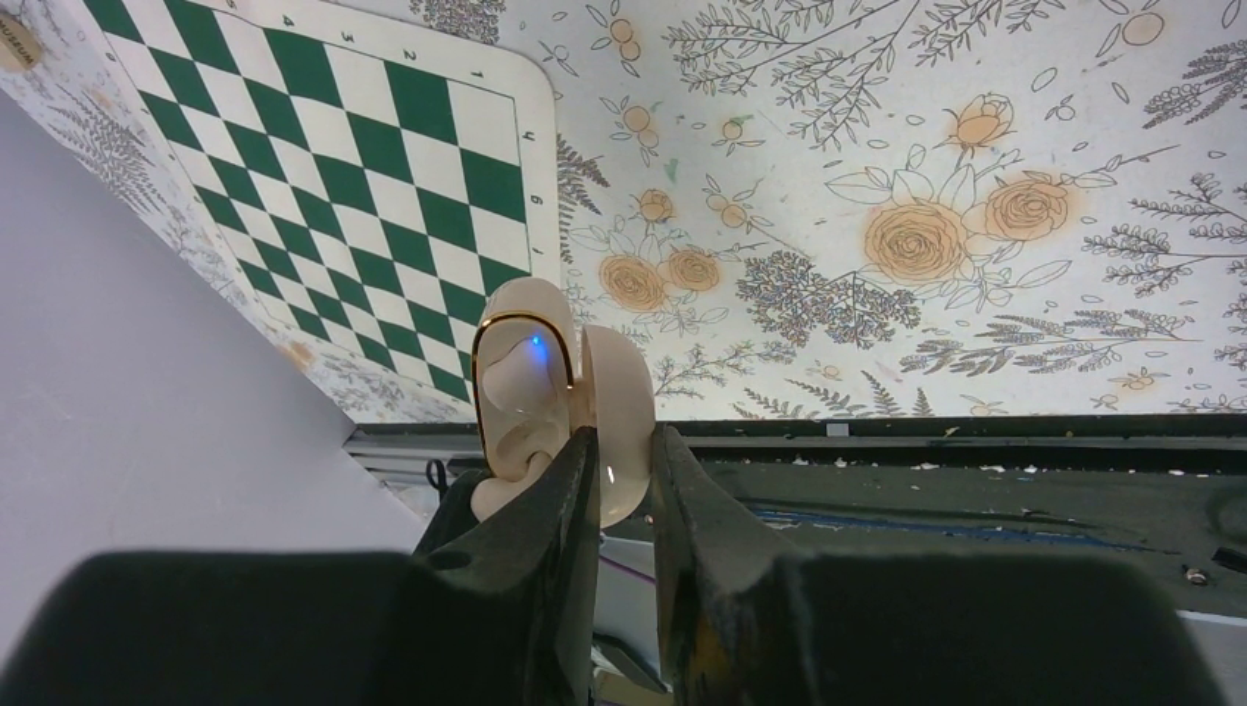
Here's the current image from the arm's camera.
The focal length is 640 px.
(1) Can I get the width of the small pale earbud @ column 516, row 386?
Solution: 1.6 centimetres
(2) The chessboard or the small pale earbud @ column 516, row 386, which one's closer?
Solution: the small pale earbud
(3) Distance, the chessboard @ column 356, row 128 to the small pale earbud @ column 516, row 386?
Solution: 28.1 centimetres
